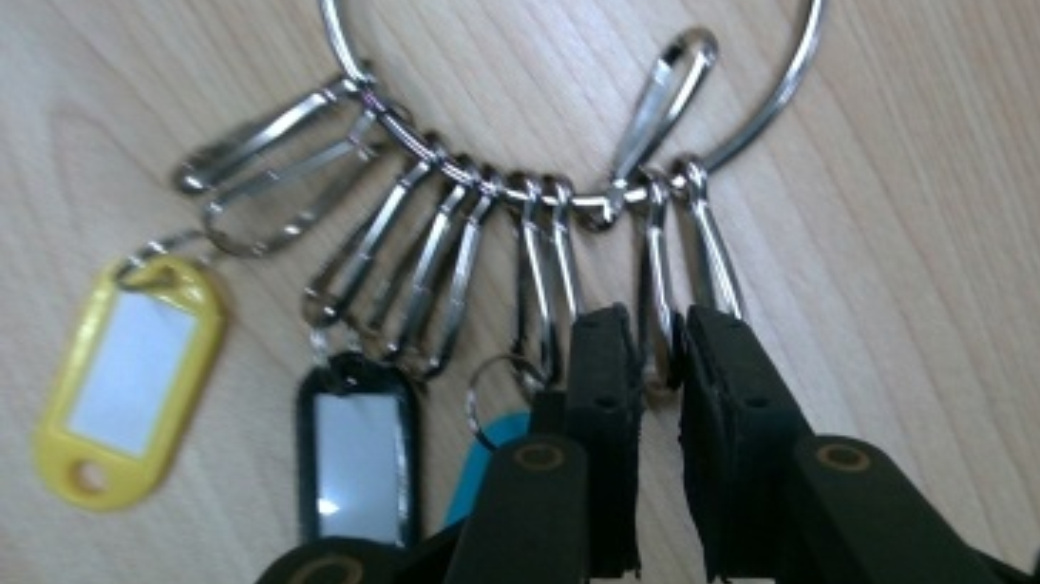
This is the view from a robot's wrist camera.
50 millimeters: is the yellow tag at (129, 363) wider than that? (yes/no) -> No.
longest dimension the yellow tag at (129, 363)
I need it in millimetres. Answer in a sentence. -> It comes to about 47 millimeters.
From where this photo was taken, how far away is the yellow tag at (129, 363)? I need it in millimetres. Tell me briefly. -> Close to 105 millimeters.
